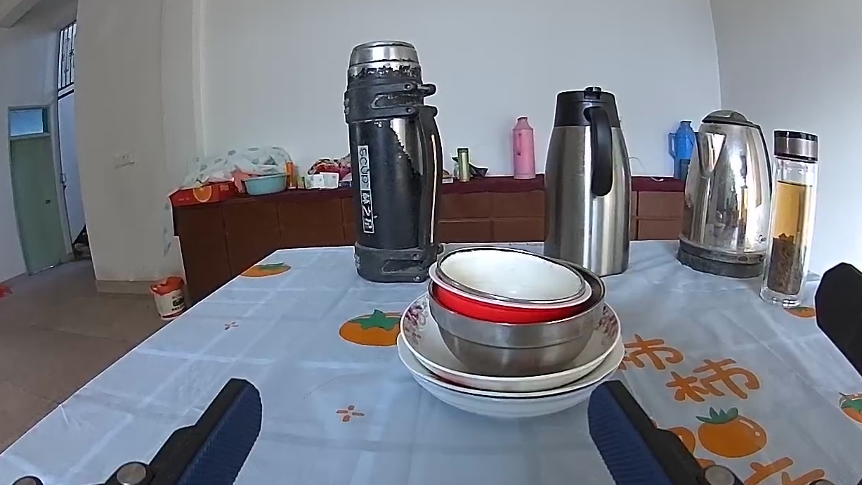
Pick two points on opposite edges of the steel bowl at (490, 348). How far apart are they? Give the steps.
Real size ≈ 10.4 cm
Edges: (445, 342), (600, 311)
Size in the image = √((600 − 445)² + (342 − 311)²) = 158 px
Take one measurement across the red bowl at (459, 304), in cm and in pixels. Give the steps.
Real size ≈ 9.0 cm
Edges: (432, 298), (572, 314)
Size in the image = √((572 − 432)² + (314 − 298)²) = 141 px
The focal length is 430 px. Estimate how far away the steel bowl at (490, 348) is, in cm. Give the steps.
Distance = focal length × real size / size in the image = 430 × 10.4 / 158 = 28.3 cm
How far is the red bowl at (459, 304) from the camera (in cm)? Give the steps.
Distance = focal length × real size / size in the image = 430 × 9.0 / 141 = 27.4 cm
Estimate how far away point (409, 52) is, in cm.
53.9
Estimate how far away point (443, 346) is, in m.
0.343
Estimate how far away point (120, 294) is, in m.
3.115
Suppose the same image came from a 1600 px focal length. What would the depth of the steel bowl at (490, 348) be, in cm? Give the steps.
Distance = focal length × real size / size in the image = 1600 × 10.4 / 158 = 105.3 cm
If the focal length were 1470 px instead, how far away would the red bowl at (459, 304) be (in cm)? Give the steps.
Distance = focal length × real size / size in the image = 1470 × 9.0 / 141 = 93.8 cm
